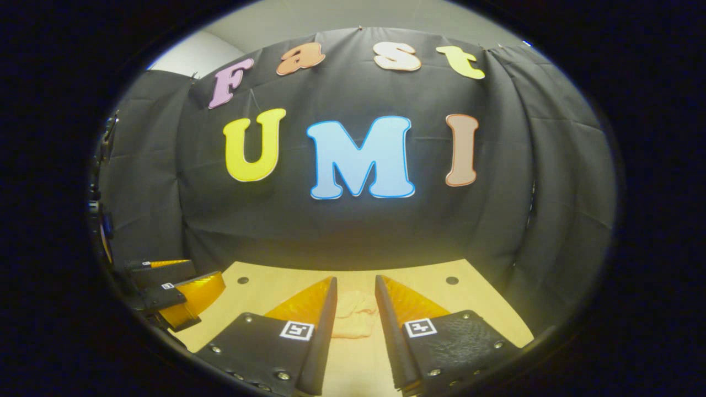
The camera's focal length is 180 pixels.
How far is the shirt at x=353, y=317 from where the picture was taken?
406 millimetres from the camera.

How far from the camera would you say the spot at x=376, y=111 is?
Looks like 542 millimetres.

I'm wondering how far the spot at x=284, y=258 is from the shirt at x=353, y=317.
approx 429 millimetres

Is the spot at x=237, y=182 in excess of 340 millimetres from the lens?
Yes.

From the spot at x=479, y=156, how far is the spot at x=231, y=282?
That's roughly 1150 millimetres.

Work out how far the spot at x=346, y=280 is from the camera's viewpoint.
That's 618 millimetres.

